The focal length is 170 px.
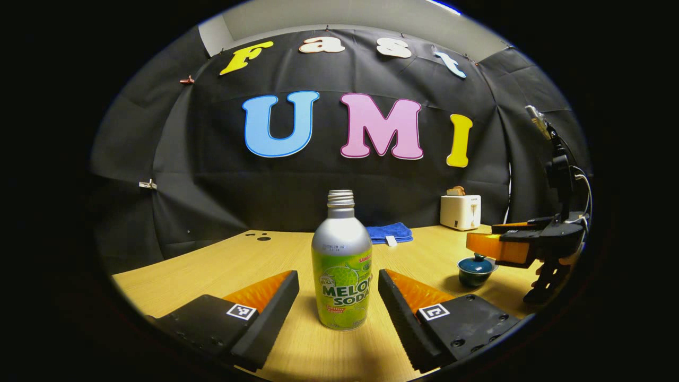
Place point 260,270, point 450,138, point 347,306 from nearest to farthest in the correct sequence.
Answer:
point 347,306 < point 260,270 < point 450,138

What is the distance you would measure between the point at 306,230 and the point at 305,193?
179mm

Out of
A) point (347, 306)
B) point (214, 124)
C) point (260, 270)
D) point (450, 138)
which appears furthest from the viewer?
point (450, 138)

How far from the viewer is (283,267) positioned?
13.39 inches

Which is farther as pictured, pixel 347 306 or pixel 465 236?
pixel 465 236

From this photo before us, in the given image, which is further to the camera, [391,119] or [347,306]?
[391,119]

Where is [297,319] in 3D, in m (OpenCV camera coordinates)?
(-0.056, 0.193, 0.164)

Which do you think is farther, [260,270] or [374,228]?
[374,228]

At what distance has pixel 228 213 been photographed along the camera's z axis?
24.19 inches

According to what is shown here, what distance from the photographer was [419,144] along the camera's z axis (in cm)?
61.8

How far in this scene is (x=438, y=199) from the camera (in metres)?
0.706

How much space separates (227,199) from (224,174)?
0.390ft

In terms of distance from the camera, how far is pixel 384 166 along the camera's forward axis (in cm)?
63.4

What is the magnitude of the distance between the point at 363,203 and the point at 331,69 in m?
0.673

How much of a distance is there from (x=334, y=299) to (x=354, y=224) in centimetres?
8.6

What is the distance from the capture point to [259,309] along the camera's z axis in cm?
7.3

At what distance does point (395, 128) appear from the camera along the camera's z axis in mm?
588

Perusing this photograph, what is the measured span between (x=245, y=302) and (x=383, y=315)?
7.38 inches

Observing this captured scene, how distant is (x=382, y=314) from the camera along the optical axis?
6.75 inches

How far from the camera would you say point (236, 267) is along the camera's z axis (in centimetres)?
31.1

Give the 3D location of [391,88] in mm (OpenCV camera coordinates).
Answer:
(224, -502, 561)

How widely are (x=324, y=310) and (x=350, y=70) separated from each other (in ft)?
2.788

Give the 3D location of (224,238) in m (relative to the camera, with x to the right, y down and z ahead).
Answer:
(-0.506, 0.226, 0.605)
